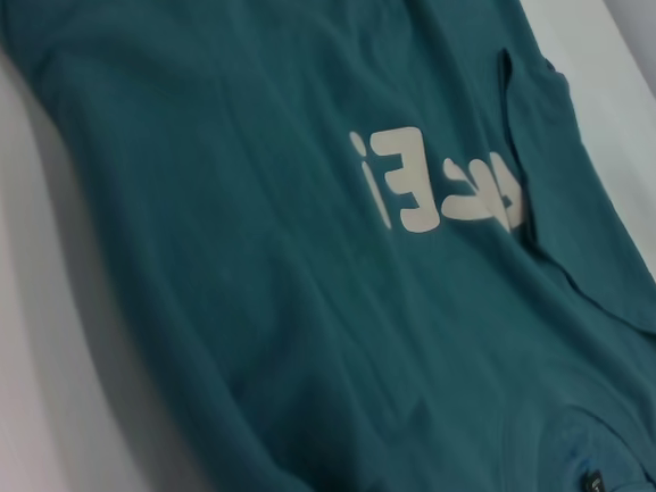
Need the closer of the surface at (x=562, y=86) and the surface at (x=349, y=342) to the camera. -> surface at (x=349, y=342)
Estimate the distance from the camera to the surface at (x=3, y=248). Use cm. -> 18.8
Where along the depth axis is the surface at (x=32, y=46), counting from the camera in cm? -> 21.4
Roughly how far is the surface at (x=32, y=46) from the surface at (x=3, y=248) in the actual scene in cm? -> 6.7
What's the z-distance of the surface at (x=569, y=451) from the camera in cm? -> 35.0
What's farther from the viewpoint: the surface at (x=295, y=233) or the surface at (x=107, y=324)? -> surface at (x=295, y=233)
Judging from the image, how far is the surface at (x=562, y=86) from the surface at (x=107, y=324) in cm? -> 44.5
